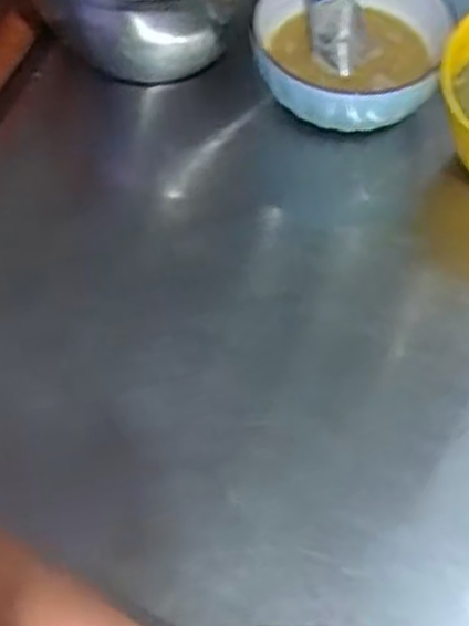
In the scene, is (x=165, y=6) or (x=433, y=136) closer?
(x=165, y=6)

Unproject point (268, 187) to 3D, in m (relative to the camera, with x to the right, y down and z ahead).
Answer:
(0.034, -0.121, 0.858)

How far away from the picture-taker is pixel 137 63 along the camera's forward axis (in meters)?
0.811

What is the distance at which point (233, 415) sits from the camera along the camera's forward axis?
0.661m

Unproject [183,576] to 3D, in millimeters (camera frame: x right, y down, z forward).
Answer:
(-36, 186, 582)

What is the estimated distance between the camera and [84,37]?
2.631 feet

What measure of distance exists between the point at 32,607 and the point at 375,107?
52.3 centimetres

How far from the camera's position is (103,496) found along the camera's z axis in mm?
612

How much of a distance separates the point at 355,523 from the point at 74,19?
19.73 inches

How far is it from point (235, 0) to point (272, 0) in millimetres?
46

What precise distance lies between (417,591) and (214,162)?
0.500 m

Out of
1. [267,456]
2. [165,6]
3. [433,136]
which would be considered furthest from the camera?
[433,136]

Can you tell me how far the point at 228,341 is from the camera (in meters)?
0.697

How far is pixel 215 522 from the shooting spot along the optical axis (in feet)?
2.000

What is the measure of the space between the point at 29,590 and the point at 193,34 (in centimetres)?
54.0

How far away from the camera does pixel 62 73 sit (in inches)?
35.64

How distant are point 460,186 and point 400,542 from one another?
36.8 centimetres

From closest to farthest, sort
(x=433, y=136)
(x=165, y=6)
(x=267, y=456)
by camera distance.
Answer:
(x=267, y=456), (x=165, y=6), (x=433, y=136)

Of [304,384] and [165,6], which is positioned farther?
[165,6]

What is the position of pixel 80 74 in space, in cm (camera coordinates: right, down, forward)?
(-15.6, -23.9, 90.2)

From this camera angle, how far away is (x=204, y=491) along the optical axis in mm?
623

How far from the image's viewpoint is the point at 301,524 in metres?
0.609
